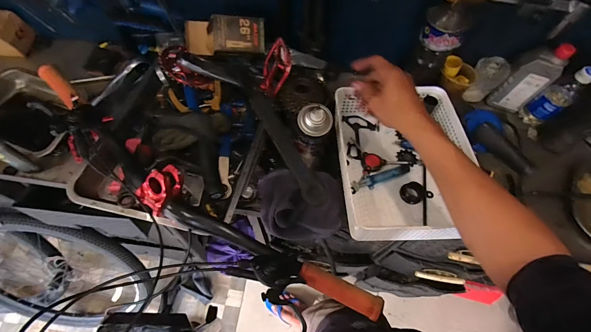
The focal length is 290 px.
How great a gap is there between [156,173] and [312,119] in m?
0.264

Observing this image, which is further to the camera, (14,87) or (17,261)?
(17,261)

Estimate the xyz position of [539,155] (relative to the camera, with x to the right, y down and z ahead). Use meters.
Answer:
(0.568, -0.024, 0.677)

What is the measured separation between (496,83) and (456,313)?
100.6cm

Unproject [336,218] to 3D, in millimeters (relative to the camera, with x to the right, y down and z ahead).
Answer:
(81, 104, 576)

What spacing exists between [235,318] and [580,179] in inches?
50.06

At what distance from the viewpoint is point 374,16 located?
2.039 ft

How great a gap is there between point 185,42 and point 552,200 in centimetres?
87.8

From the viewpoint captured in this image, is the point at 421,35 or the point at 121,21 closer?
the point at 421,35

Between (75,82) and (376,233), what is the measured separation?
2.402 feet

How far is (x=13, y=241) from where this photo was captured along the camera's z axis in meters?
1.210

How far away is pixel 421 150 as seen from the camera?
1.338ft

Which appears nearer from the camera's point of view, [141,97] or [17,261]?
[141,97]

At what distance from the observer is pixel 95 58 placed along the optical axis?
0.778 metres

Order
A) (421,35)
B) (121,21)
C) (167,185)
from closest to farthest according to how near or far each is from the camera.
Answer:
(167,185) < (421,35) < (121,21)

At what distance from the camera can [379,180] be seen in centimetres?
59.6

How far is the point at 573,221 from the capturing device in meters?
0.598

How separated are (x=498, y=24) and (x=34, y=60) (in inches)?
48.61

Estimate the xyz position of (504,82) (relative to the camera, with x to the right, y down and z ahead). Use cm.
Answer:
(48.7, -19.5, 67.8)

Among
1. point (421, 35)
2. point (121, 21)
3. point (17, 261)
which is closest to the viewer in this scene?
point (421, 35)

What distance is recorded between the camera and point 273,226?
56.1cm

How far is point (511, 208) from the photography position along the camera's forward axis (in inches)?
13.64

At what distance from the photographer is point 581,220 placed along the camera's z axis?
1.948 ft
